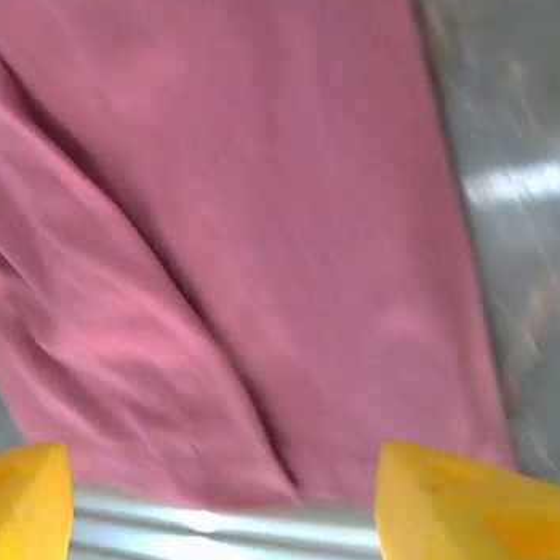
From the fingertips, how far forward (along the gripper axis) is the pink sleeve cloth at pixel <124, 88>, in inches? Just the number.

4.0

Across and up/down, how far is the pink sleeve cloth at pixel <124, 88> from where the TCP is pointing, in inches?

1.1 left; 1.3 up

